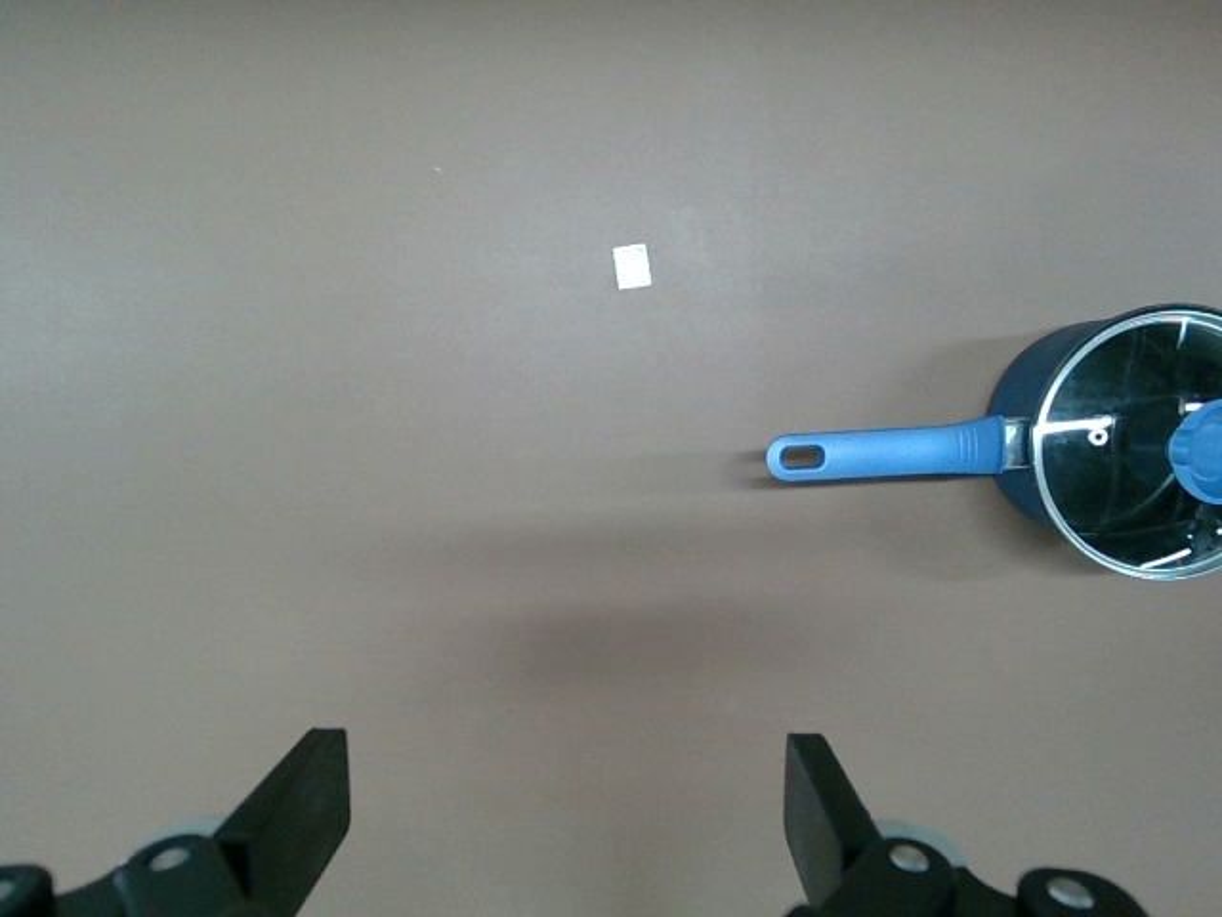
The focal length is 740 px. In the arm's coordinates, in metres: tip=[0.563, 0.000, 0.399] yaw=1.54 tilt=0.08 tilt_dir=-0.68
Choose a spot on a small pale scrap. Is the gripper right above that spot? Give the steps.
Small pale scrap: at (632, 268)
Where the gripper would land: (628, 469)
Offset right in the image ≈ 0.005 m
Offset up in the image ≈ 0.149 m
Image right, in the arm's axes = (cos(yaw), sin(yaw)) = (cos(1.54), sin(1.54)) = (0.031, 1.000)
Image up, in the arm's axes = (-sin(yaw), cos(yaw)) = (-1.000, 0.031)
Move = offset right · image right + offset up · image up = 0.005 · (0.031, 1.000) + 0.149 · (-1.000, 0.031) = (-0.149, 0.010) m
New position = tip + move = (0.563, 0.000) + (-0.149, 0.010) = (0.414, 0.010) m
Distance to move = √((-0.149)² + 0.010²) = 0.149 m
Lined up (within 0.02 m)? 0.149 ≥ 0.02, so no
